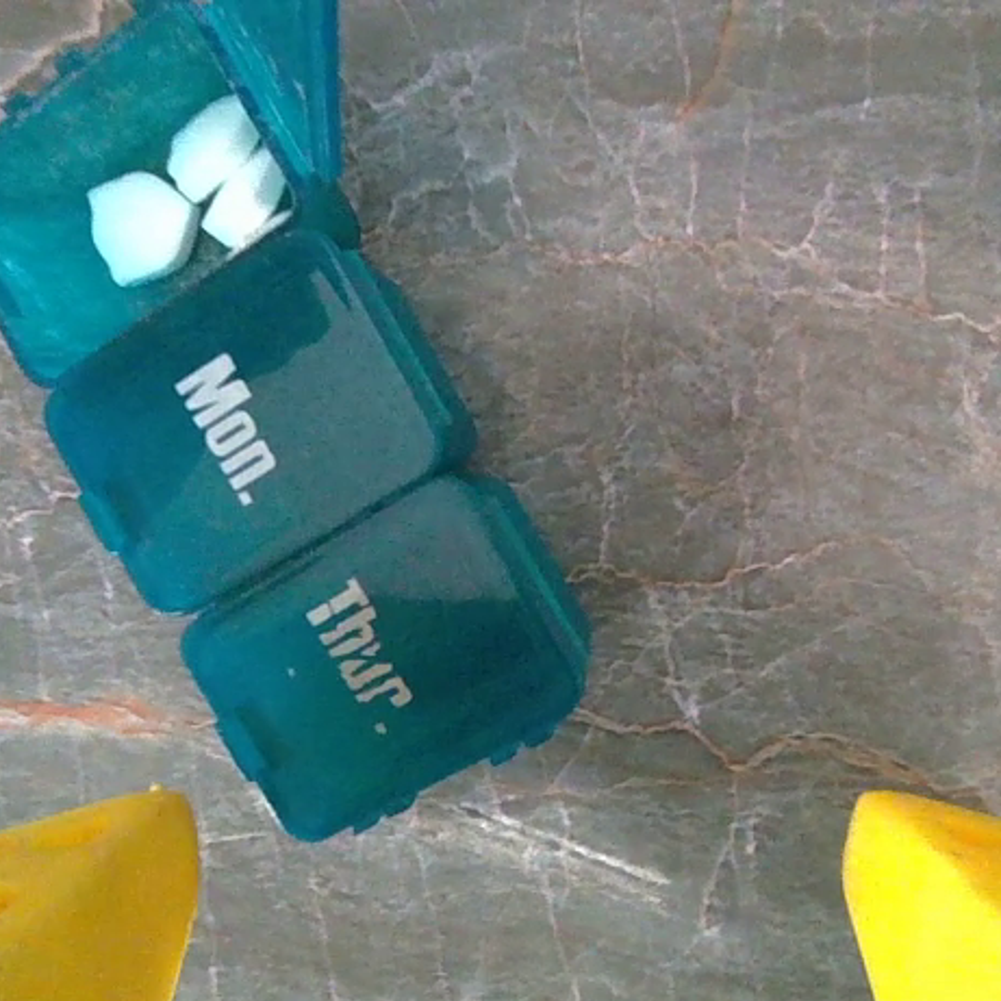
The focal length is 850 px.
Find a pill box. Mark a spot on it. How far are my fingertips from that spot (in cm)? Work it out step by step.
Where the fingertips would meet: pixel (522, 833), depth: about 9.3 cm
Pill box: pixel (415, 650), depth: about 8.8 cm
Forward = object depth - fingertip depth = 8.8 - 9.3 = -0.5 cm
Right of the fingertips: about -1.1 cm
Down from the fingertips: about -2.1 cm
Total distance = sqrt(forward^2 + right^2 + down^2) = sqrt((-0.5)^2 + (-1.1)^2 + (-2.1)^2) = 2.4 cm
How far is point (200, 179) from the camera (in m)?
0.092
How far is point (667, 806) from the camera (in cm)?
11.1
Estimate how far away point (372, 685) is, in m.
0.089
